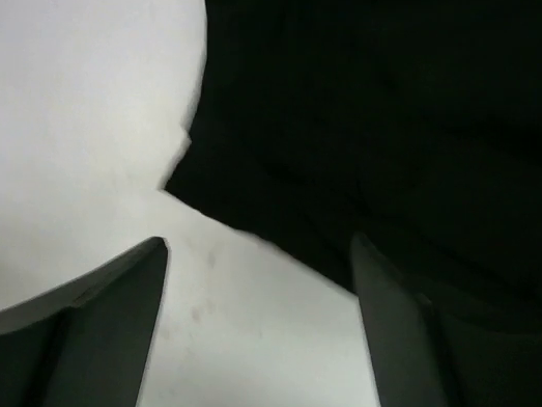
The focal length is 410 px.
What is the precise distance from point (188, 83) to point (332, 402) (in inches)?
9.65

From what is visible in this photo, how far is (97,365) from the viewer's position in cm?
9.4

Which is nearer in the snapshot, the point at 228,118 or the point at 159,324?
the point at 228,118

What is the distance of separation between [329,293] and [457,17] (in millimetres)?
177

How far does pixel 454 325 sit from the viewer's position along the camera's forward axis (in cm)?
7.0

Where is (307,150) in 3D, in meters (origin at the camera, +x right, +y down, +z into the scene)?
(0.020, -0.029, 0.223)

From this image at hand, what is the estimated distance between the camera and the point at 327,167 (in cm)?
22.0

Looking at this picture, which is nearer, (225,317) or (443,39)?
(443,39)

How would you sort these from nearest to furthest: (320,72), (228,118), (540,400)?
(540,400), (320,72), (228,118)

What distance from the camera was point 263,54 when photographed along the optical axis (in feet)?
0.767

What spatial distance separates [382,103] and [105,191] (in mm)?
235

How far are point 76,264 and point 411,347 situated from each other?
337mm

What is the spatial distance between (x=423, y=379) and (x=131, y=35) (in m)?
0.306

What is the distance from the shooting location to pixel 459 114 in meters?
0.193

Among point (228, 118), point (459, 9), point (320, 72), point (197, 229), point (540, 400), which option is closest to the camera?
point (540, 400)

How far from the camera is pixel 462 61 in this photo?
0.612 ft

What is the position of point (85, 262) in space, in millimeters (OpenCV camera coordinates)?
(-160, 51, 355)

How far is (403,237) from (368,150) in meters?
0.049

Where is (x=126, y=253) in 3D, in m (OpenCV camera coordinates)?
(-0.044, 0.015, 0.126)

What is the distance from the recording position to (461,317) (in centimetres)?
7.5

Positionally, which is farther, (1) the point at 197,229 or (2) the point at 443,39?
(1) the point at 197,229

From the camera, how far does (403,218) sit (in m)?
0.213

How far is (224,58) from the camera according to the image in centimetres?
24.6
